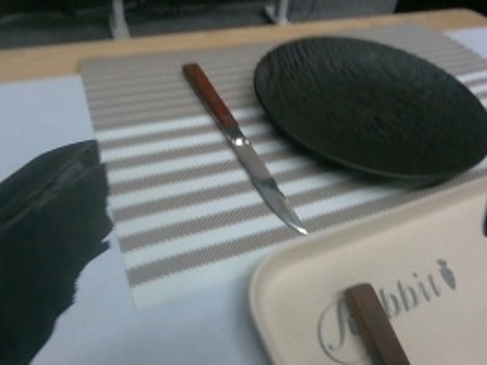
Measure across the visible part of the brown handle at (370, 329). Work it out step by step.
True span ~ 1.7 cm
Endpoints: (360, 335), (389, 321)
Span in the image = sqrt((389 - 360)**2 + (335 - 321)**2) = 32 px
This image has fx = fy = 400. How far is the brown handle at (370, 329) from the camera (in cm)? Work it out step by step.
Depth = focal length * true span / span in the image = 400 * 1.7 / 32 = 21.2 cm
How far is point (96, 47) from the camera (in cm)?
43.7
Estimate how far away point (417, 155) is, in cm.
31.5
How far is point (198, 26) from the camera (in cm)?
183.4
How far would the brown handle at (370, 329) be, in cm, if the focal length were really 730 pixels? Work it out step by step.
Depth = focal length * true span / span in the image = 730 * 1.7 / 32 = 38.8 cm
